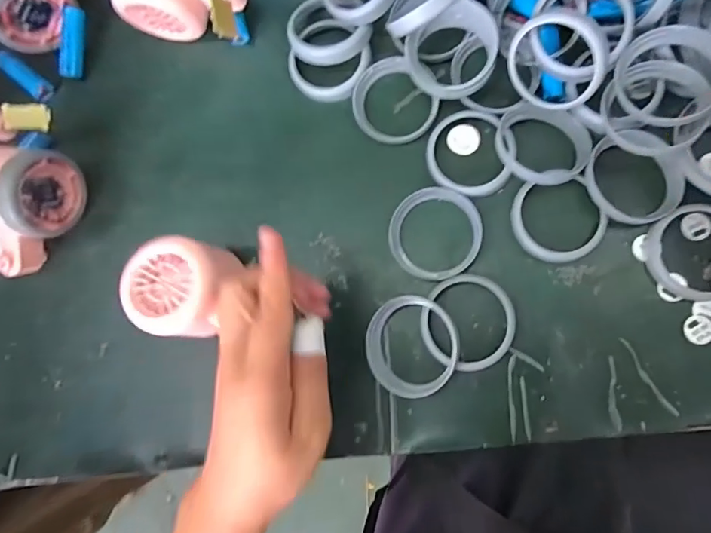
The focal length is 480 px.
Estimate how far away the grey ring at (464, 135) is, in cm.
30.6
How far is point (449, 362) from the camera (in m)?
0.282
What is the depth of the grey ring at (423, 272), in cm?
30.6
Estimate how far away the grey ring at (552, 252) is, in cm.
29.7
